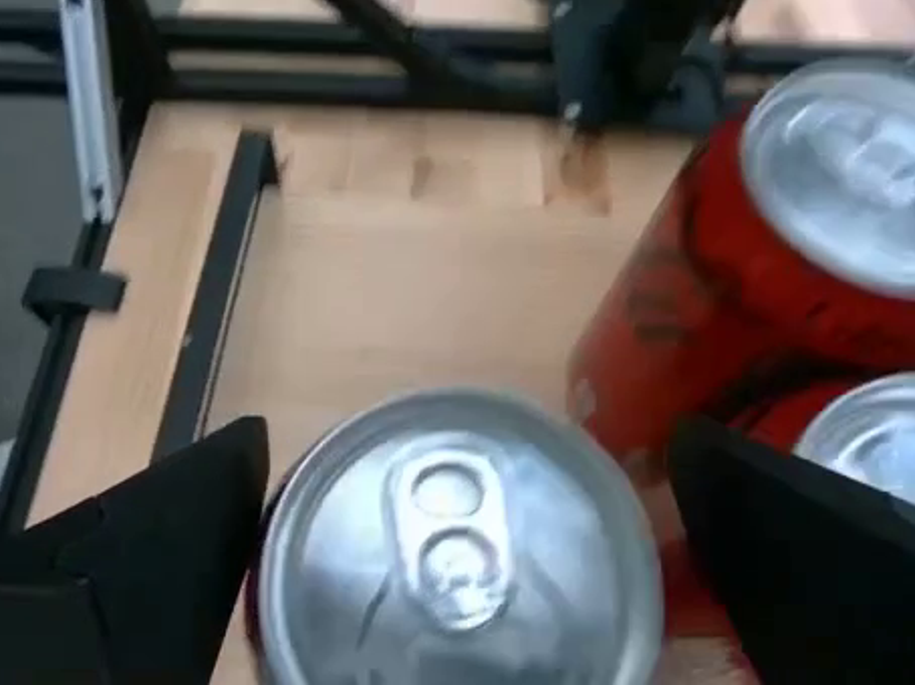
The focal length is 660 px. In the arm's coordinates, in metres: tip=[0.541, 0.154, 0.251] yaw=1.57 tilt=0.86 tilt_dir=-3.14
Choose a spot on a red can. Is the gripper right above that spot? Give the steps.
Red can: pixel (456, 534)
Where the gripper would land: (475, 437)
Gap right in the picture ≈ -0.004 m
Gap up in the picture ≈ -0.017 m
Picture right, in the arm's axes = (cos(yaw), sin(yaw)) = (cos(1.57), sin(1.57)) = (0.001, 1.000)
Picture up, in the arm's axes = (-sin(yaw), cos(yaw)) = (-1.000, 0.001)
Move = gap right × picture right + gap up × picture up = -0.004 × (0.001, 1.000) + (-0.017) × (-1.000, 0.001) = (0.017, -0.004) m
New position = tip + move = (0.541, 0.154) + (0.017, -0.004) = (0.558, 0.150) m
Length of the move = √(0.017² + (-0.004)²) = 0.017 m
Lined up (within 0.02 m)? 0.017 < 0.02, so yes
